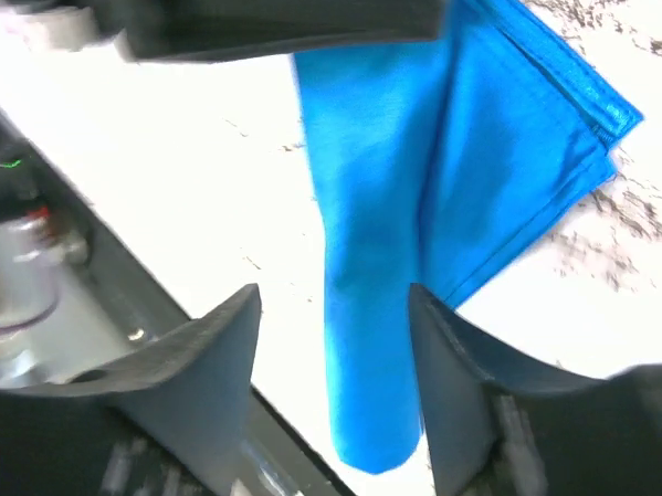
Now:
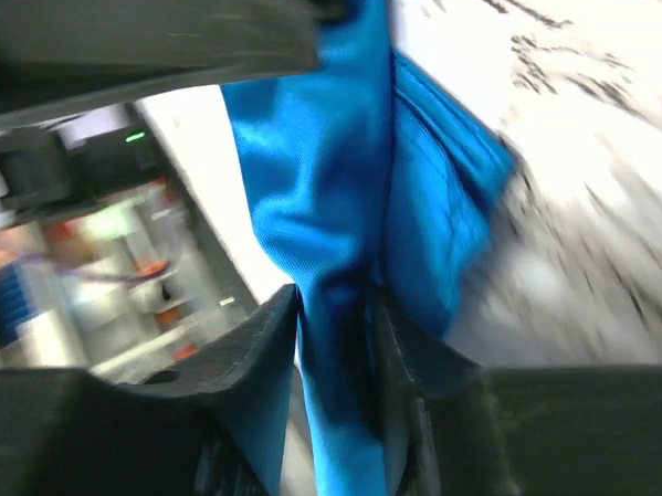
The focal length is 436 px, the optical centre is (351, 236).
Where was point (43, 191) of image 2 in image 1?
out of view
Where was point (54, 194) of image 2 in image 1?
out of view
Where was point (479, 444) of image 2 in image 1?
on the gripper
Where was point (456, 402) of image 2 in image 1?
on the gripper
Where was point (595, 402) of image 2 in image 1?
on the gripper
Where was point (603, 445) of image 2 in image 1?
on the gripper
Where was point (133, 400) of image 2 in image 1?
on the gripper
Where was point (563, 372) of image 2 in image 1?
on the gripper
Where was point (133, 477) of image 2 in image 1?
on the gripper
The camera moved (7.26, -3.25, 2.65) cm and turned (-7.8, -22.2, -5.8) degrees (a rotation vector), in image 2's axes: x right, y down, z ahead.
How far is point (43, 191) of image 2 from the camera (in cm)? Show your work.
Match in image 1: out of view, so can't triangulate
Estimated depth ~ 38.9 cm
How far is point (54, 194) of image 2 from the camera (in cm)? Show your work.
Match in image 1: out of view, so can't triangulate
Estimated depth ~ 39.5 cm
